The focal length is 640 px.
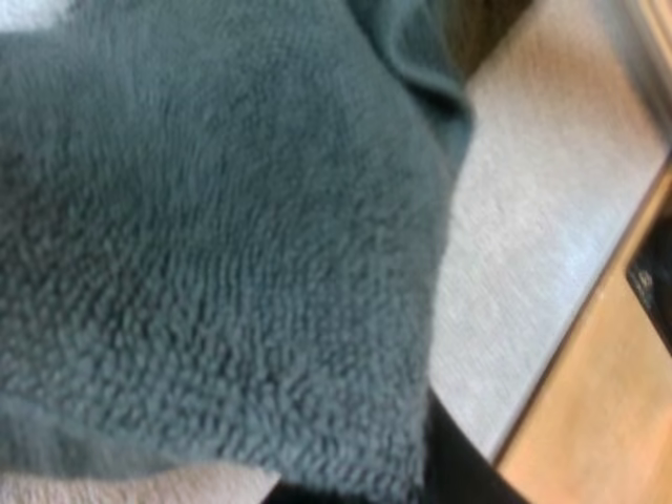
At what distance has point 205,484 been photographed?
6.18 inches

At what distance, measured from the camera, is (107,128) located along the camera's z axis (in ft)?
0.420

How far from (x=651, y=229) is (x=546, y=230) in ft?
0.243

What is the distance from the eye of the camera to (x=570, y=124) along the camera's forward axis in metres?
0.276

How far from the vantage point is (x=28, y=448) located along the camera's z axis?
12.6 cm

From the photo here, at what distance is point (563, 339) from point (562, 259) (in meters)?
0.033

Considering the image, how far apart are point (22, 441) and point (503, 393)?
0.172 metres

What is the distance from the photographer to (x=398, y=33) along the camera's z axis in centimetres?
18.4

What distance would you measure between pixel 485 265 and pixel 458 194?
2.9 cm

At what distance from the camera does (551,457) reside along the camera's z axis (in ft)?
0.848

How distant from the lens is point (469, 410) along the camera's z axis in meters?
0.235

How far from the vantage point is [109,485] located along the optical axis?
0.138m

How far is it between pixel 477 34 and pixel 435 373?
0.122 meters

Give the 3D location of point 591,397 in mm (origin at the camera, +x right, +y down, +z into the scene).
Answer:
(104, 57, 276)

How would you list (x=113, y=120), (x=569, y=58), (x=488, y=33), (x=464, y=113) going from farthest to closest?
(x=569, y=58)
(x=488, y=33)
(x=464, y=113)
(x=113, y=120)

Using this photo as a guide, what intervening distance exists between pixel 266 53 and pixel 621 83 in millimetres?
213

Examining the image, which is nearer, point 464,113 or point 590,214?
point 464,113

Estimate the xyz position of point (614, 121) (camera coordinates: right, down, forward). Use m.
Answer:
(0.122, -0.066, 0.297)

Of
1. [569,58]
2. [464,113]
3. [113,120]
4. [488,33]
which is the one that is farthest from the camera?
[569,58]

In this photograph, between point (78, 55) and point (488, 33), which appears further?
point (488, 33)

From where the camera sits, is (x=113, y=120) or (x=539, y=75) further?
(x=539, y=75)

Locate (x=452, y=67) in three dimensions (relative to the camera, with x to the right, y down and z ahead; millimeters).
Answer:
(32, -61, 200)

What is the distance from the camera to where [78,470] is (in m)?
0.133
